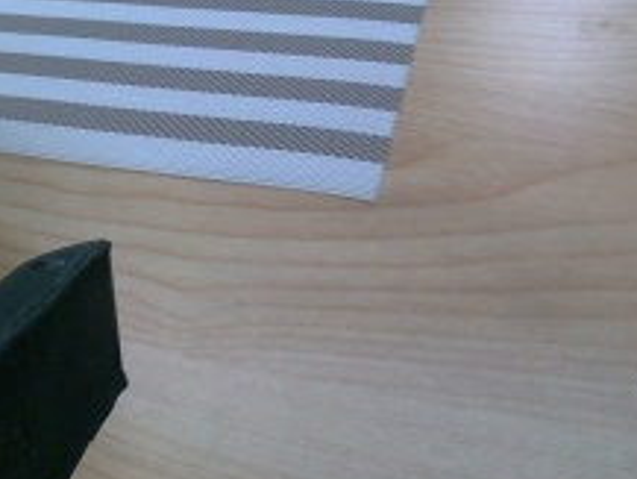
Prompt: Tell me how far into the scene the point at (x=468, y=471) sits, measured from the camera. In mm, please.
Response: Maybe 143 mm.

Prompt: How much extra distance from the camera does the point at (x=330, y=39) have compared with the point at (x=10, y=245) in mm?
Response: 38 mm farther.

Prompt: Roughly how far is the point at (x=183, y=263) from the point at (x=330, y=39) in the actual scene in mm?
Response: Estimated: 101 mm.

